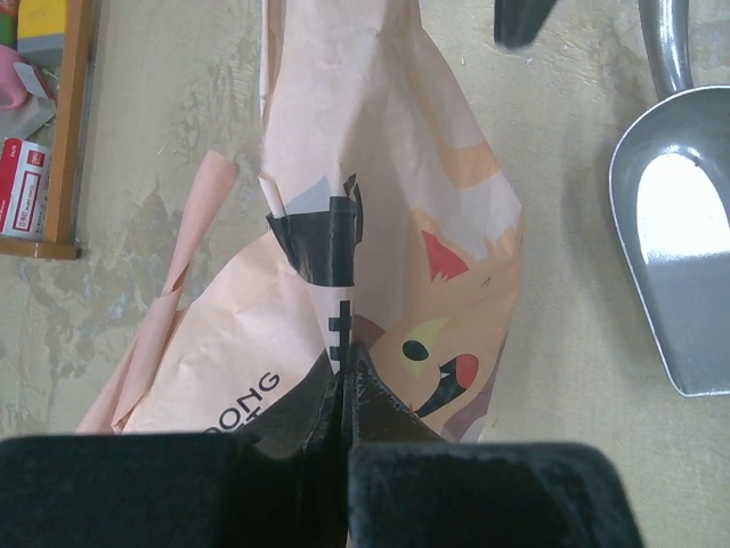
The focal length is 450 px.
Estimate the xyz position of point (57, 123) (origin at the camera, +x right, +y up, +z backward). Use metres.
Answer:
(-0.226, 0.111, -0.316)

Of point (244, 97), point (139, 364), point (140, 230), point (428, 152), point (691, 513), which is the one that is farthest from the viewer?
point (140, 230)

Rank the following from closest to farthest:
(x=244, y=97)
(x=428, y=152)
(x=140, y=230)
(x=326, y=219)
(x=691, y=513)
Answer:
(x=326, y=219) → (x=428, y=152) → (x=691, y=513) → (x=244, y=97) → (x=140, y=230)

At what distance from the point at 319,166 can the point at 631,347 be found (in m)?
0.21

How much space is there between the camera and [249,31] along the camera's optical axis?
306mm

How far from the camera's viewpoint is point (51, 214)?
0.32 metres

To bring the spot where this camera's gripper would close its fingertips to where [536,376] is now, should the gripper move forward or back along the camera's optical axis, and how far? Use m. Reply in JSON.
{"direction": "forward", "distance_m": 0.102}

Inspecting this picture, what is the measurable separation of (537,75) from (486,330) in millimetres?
163

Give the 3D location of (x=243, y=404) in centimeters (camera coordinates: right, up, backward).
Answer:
(-4.3, -4.3, -14.8)

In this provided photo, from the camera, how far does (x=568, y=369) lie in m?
0.24

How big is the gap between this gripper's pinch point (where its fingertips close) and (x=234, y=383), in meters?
0.04

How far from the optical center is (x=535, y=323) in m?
0.25

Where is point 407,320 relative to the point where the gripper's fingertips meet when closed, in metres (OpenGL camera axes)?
(0.021, 0.010, -0.004)

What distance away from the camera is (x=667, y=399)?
23.2cm

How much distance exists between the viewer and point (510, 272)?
171 millimetres

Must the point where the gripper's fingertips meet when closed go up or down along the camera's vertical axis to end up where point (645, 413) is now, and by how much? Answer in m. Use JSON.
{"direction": "down", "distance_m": 0.048}

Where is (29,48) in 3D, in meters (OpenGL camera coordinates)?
(-0.255, 0.171, -0.328)

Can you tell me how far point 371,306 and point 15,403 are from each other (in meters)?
0.37

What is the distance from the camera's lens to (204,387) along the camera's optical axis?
152 millimetres

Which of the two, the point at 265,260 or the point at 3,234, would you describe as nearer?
the point at 265,260

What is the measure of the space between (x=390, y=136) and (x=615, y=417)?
0.21 m

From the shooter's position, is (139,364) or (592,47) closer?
(139,364)

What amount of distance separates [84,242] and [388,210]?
31.2cm

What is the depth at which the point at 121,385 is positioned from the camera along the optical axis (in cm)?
15.9

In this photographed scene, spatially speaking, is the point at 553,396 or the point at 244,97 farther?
the point at 244,97

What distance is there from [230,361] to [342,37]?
108 millimetres

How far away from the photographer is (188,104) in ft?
1.04
